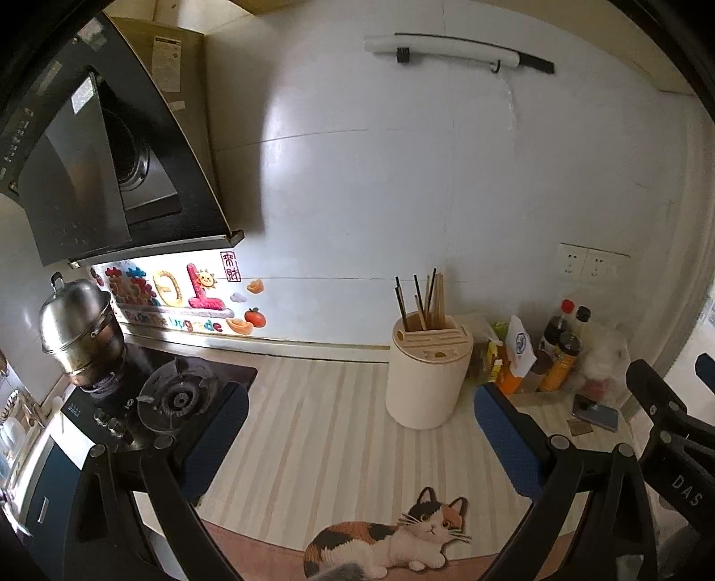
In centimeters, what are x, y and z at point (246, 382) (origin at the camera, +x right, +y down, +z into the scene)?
(-26.9, 19.9, 61.3)

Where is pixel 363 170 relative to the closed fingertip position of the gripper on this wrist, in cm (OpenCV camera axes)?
(1.1, -25.8, 30.6)

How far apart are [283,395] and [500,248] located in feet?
1.830

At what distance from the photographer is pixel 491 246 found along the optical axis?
484mm

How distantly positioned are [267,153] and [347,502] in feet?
2.044

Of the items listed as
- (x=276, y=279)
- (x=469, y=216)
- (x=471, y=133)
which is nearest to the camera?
(x=471, y=133)

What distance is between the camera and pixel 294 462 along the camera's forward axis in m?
0.445

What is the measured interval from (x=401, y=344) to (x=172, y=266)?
0.581 m

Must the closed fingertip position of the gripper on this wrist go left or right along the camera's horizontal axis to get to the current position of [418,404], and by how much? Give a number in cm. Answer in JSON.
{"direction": "right", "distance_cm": 10.7}

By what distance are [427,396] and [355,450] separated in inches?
6.89

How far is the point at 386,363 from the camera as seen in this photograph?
0.662m

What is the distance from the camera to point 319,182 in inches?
17.94

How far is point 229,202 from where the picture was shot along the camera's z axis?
1.595ft

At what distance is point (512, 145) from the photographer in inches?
14.62

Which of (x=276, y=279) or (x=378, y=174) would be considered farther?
(x=276, y=279)

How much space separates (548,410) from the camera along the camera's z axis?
1.588 feet

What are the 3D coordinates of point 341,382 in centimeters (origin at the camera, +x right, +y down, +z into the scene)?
(-3.6, 18.7, 61.7)

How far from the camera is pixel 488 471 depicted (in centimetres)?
39.7

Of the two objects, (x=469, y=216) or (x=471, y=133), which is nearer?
(x=471, y=133)

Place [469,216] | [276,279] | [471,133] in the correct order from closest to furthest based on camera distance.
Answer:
[471,133], [469,216], [276,279]

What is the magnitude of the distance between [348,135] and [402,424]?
542 mm

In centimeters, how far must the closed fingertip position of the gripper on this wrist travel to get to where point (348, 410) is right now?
46.3

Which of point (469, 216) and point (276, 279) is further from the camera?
point (276, 279)

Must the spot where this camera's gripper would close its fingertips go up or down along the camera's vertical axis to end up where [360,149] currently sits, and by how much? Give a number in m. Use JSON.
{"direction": "up", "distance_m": 0.288}

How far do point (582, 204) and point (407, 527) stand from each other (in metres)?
0.675

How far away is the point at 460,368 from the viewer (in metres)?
0.414

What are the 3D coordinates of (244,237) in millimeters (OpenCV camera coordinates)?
(-217, -123, 494)
